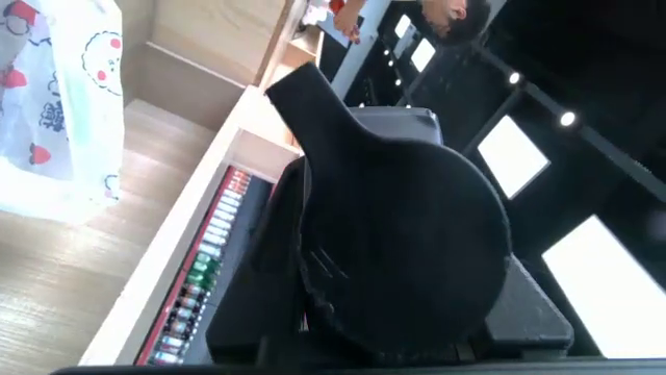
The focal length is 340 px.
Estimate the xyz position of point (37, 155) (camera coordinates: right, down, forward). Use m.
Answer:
(-0.384, -0.041, 0.440)

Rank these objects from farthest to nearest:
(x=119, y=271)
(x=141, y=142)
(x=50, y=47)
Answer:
1. (x=141, y=142)
2. (x=119, y=271)
3. (x=50, y=47)

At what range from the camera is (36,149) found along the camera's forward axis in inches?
17.32

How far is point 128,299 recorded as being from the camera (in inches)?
13.57

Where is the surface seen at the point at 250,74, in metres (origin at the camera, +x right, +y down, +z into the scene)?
(-0.192, -0.264, 0.798)

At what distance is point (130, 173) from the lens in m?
0.643

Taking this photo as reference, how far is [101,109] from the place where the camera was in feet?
1.354

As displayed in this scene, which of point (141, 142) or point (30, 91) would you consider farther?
point (141, 142)

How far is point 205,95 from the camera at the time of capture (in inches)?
31.52

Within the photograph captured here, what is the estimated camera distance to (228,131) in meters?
0.624

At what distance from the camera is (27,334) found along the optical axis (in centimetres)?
41.0

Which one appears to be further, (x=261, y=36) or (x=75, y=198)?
(x=261, y=36)

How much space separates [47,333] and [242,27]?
0.643m

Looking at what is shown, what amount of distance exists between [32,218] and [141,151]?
0.742 ft

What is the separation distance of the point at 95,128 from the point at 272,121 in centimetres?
74.4

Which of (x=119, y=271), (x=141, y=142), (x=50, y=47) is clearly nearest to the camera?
(x=50, y=47)

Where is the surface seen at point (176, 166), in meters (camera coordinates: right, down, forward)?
(-0.327, -0.044, 0.712)

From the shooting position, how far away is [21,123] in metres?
0.428

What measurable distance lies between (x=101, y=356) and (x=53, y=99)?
1.048ft

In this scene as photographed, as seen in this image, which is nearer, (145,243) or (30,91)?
(30,91)

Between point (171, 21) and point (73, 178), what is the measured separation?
448mm

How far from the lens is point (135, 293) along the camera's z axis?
0.352 m

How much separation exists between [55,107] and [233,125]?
275 millimetres
